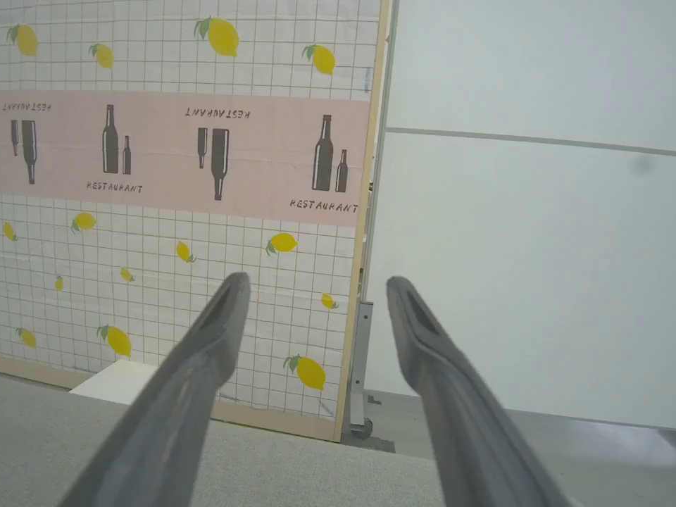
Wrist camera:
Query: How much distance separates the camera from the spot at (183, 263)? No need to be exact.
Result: 95 cm.
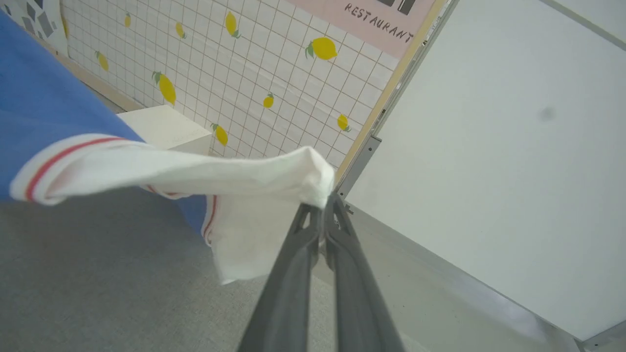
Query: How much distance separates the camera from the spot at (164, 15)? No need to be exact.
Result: 75 cm.
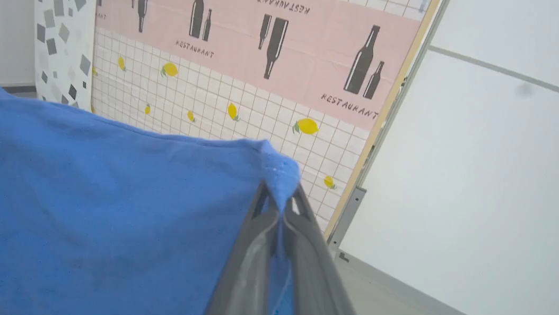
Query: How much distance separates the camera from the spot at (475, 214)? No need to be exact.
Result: 89 cm.
